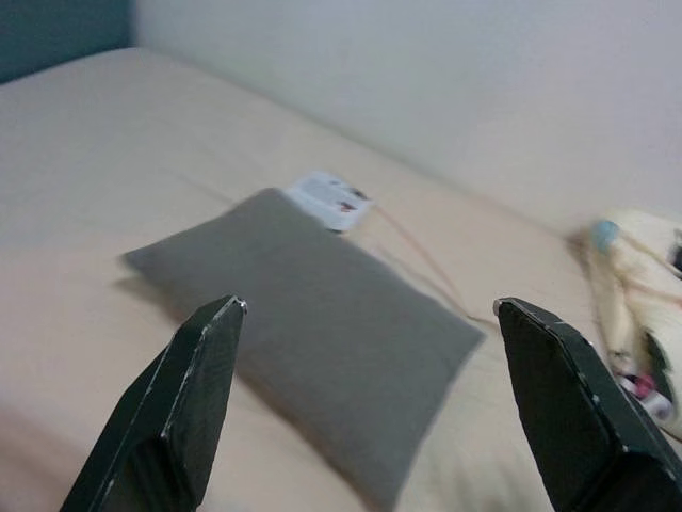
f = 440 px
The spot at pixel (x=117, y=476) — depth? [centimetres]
Approx. 6.1 cm
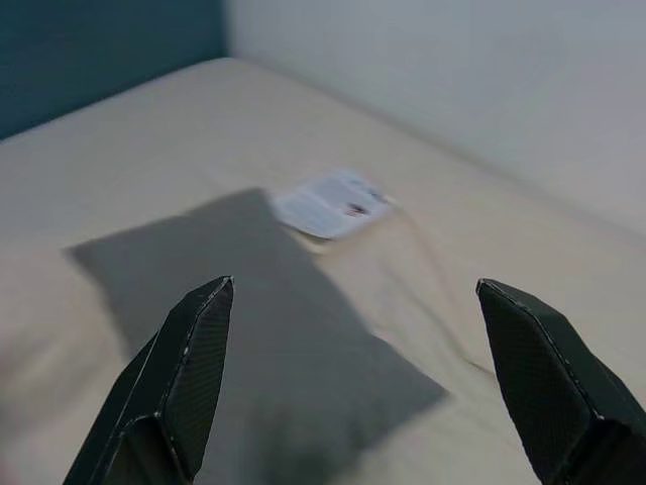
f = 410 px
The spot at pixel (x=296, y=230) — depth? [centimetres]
Approx. 67.1 cm
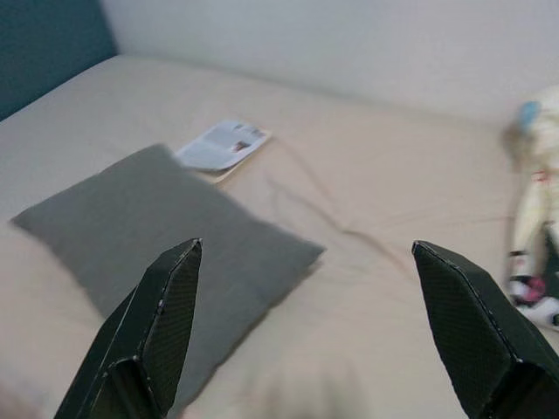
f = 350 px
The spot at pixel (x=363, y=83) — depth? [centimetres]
Approx. 85.8 cm
